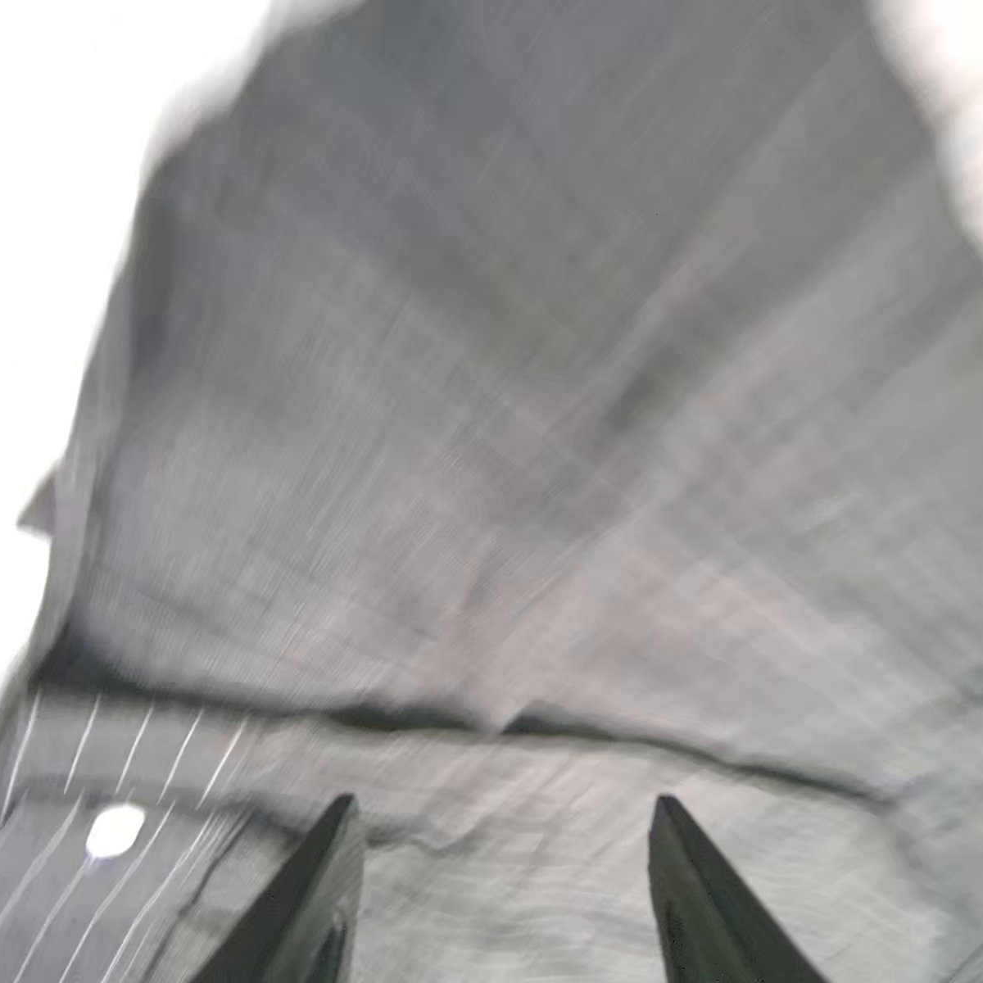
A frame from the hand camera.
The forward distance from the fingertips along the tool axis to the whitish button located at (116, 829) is 1.9 in.
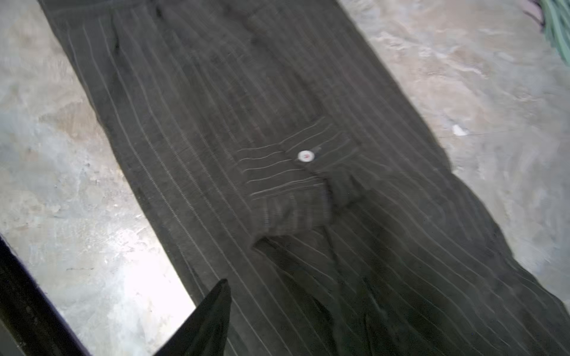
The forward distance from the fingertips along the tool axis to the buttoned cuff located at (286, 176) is 4.0 in.
